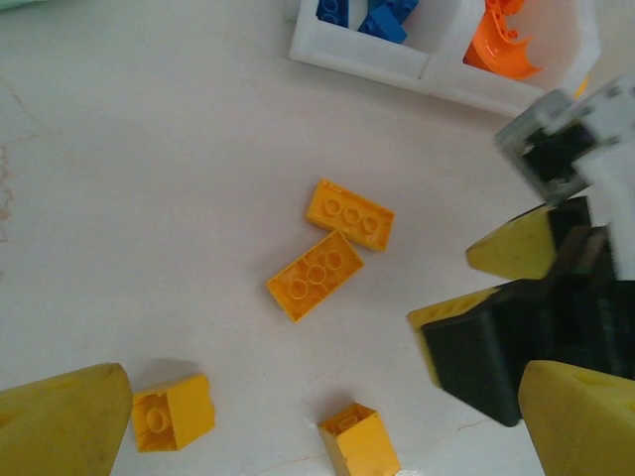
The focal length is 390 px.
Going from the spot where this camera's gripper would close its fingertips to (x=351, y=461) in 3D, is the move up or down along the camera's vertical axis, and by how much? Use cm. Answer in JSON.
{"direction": "down", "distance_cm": 9.7}

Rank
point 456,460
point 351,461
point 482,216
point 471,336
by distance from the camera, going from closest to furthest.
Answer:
point 471,336, point 351,461, point 456,460, point 482,216

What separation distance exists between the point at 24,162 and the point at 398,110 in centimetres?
27.2

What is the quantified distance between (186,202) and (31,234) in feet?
0.289

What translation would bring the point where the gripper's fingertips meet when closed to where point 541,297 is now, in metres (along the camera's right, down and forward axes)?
(0.082, -0.012, 0.051)

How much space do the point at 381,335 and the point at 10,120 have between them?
276 mm

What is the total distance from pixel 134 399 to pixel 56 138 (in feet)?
0.535

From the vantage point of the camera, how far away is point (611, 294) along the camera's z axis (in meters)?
0.145

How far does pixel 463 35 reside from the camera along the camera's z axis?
288mm

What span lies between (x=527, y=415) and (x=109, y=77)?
28.9 cm

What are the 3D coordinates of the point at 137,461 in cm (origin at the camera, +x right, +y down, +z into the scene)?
(-10.2, 12.7, 21.8)

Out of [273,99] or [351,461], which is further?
[273,99]

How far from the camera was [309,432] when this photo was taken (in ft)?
0.833

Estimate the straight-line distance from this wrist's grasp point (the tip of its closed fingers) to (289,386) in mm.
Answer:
175

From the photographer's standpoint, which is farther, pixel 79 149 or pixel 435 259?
pixel 435 259

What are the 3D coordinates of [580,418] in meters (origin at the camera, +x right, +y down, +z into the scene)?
(0.050, 0.035, 0.073)

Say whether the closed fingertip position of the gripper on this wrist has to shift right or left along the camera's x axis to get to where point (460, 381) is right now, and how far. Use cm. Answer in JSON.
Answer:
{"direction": "right", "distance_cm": 6.3}

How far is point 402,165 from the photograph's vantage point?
32.3 centimetres

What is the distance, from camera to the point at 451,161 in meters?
0.342

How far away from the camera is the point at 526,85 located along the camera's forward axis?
0.330 meters

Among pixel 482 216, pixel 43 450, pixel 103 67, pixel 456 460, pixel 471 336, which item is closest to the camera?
pixel 43 450

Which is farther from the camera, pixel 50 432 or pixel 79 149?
pixel 79 149

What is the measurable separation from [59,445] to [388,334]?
24.1 centimetres

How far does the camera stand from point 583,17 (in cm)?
32.2

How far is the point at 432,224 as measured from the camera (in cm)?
32.1

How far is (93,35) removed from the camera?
0.258 meters

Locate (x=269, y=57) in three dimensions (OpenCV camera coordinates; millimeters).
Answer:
(-38, -140, 300)
